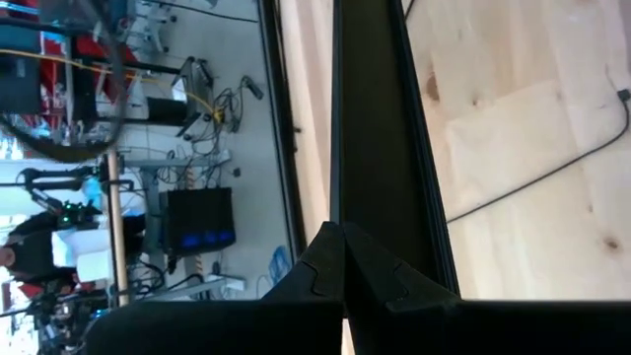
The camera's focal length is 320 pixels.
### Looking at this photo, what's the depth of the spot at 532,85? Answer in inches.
9.1 inches

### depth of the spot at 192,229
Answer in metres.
2.355 metres

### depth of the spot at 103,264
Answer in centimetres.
192.0 centimetres

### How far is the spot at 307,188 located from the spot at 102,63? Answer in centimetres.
280.0 centimetres

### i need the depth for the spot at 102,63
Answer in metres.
2.479 metres

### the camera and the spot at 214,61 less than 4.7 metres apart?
Yes

